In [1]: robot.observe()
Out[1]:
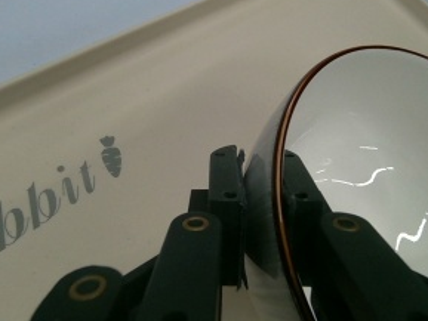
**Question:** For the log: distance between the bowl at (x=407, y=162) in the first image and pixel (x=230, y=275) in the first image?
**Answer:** ~9.7 centimeters

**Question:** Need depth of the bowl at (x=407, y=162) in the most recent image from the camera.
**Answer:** ~13.0 centimeters

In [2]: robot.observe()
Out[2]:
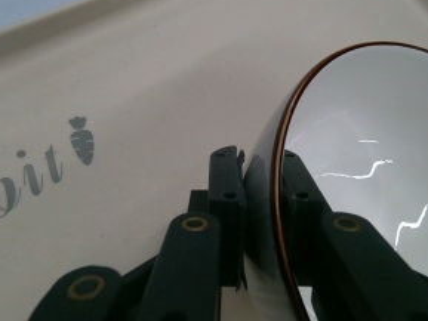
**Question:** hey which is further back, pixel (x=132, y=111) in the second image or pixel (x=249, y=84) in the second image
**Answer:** Pixel (x=249, y=84) in the second image

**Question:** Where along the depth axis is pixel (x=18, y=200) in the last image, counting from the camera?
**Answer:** ~11.3 centimeters

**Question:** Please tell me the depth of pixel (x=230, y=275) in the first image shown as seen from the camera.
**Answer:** ~7.5 centimeters

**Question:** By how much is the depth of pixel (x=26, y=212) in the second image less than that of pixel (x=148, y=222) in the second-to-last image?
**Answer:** 2.6 centimeters

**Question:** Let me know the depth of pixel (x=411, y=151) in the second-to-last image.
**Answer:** ~12.7 centimeters

